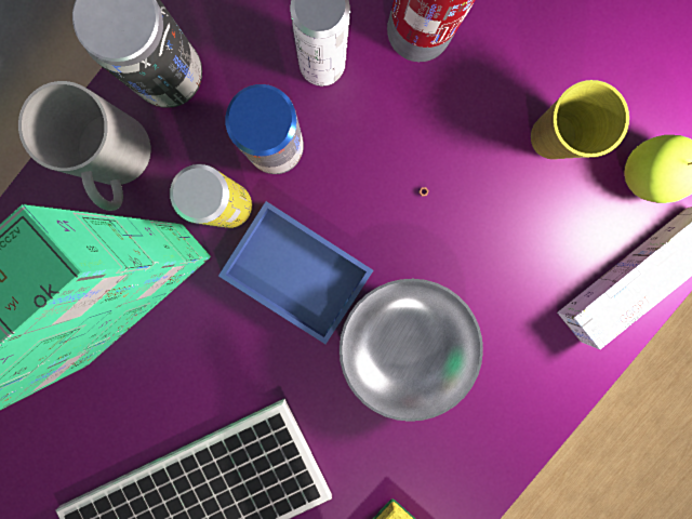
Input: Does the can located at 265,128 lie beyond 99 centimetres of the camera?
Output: No.
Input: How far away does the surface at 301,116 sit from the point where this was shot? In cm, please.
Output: 54.2 centimetres.
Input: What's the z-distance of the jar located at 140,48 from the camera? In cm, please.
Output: 40.0 centimetres.
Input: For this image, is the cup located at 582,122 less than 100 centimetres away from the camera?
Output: Yes.
